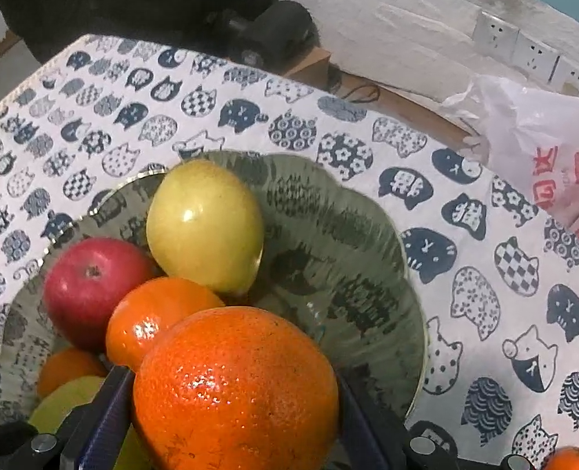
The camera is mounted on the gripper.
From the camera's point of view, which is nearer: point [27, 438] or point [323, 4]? Point [27, 438], I think.
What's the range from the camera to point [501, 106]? About 50.3 centimetres.
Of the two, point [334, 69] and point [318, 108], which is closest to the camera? That's point [318, 108].
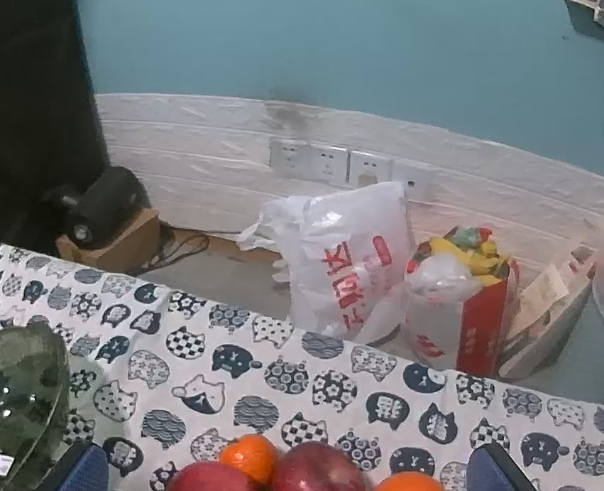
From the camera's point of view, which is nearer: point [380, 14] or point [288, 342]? Point [288, 342], I think.
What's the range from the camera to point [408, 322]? About 74.5 centimetres.
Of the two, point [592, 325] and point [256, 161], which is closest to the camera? That's point [592, 325].
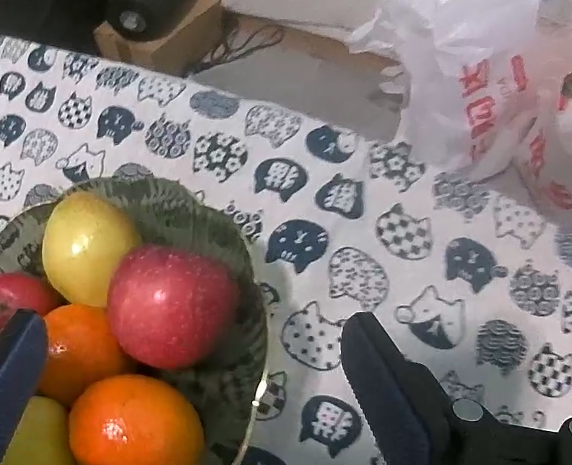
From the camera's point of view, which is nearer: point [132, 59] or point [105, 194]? Point [105, 194], I think.
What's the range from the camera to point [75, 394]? About 20.5 centimetres.
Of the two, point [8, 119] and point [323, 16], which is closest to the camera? That's point [8, 119].
